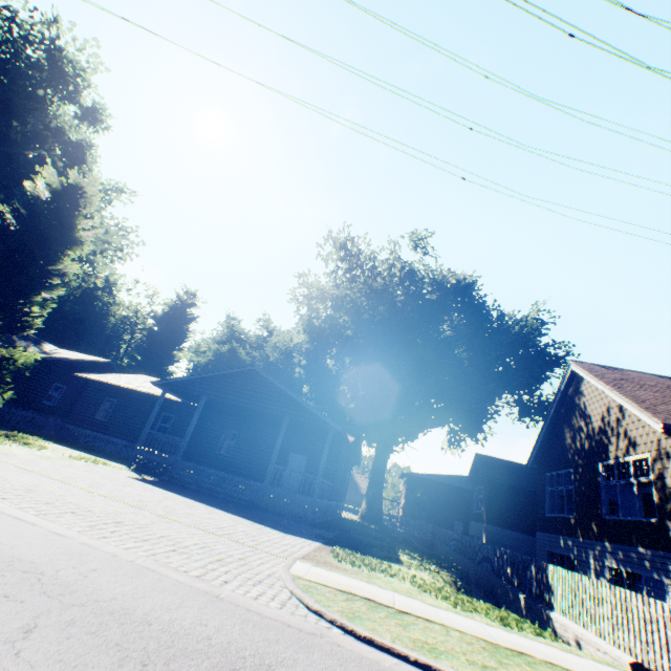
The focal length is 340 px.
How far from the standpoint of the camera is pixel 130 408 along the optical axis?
2456 cm

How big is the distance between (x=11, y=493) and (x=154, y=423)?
19.4 metres

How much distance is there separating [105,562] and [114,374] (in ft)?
93.7

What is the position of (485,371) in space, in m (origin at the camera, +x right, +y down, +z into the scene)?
(15.95, 3.83, 35.56)

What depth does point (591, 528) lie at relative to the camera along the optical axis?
13.4 meters

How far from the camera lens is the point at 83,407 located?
25.0m

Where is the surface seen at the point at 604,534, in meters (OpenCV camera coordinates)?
(10.11, 7.47, 12.61)

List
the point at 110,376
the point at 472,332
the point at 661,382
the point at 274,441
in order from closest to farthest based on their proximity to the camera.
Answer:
the point at 661,382
the point at 274,441
the point at 110,376
the point at 472,332

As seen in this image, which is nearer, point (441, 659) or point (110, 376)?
point (441, 659)

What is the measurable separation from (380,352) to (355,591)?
28739 millimetres

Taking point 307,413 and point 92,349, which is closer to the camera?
point 307,413

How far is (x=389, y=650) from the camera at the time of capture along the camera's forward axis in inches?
159

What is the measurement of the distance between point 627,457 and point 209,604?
14584mm

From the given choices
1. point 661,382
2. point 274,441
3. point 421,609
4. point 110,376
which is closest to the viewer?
point 421,609

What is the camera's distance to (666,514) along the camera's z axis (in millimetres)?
10062

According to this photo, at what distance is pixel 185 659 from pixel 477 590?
788 inches

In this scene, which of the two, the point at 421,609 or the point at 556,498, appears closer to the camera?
the point at 421,609

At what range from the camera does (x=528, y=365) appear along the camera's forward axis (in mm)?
31984

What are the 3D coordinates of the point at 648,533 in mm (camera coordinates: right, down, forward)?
(9882, 6240, 10594)

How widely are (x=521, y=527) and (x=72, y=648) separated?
104ft

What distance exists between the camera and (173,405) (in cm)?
2428

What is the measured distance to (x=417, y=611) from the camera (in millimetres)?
5859

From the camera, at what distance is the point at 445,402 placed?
124 feet
